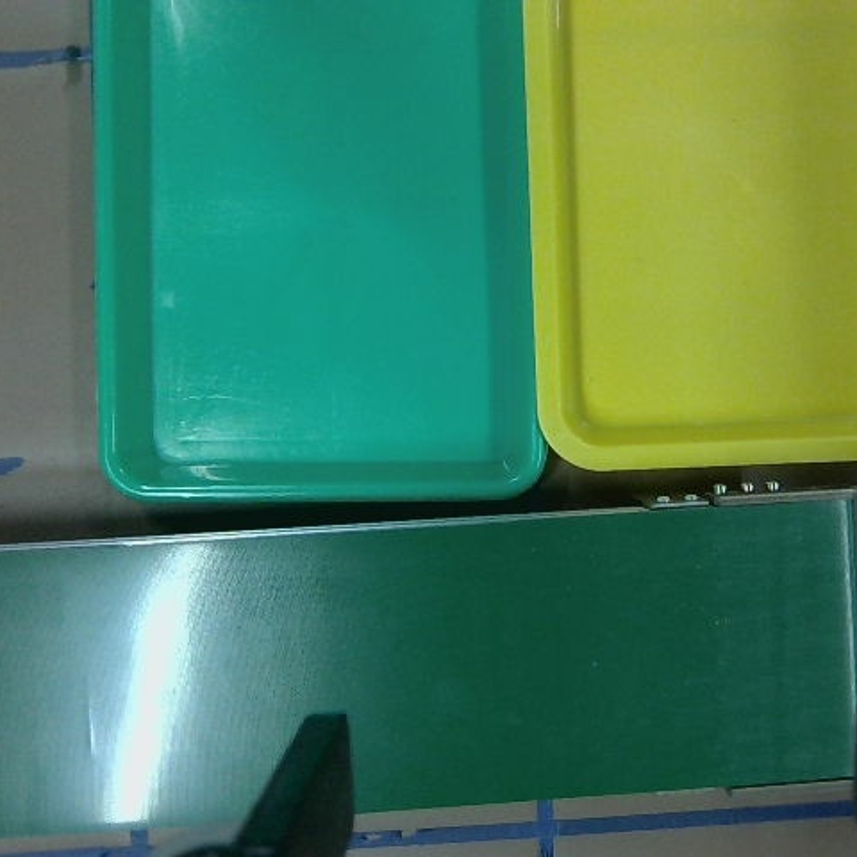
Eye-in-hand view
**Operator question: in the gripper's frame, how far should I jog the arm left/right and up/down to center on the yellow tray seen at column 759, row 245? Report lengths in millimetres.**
124 mm right and 138 mm up.

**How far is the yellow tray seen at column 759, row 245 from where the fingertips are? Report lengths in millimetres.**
~403 mm.

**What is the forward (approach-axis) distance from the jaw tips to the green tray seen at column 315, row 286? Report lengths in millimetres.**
~345 mm.

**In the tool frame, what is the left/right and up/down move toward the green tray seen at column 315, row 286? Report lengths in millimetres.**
145 mm left and 112 mm up.

